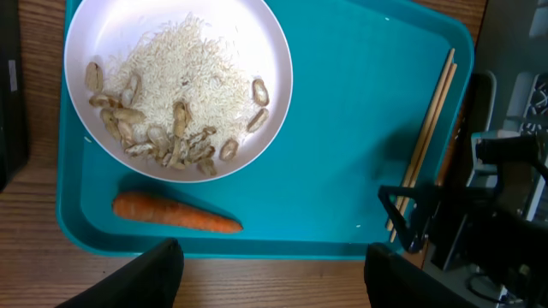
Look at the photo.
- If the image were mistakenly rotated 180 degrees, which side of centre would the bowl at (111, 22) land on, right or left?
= right
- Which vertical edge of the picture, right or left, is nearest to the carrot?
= left
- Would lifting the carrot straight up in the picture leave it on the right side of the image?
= no
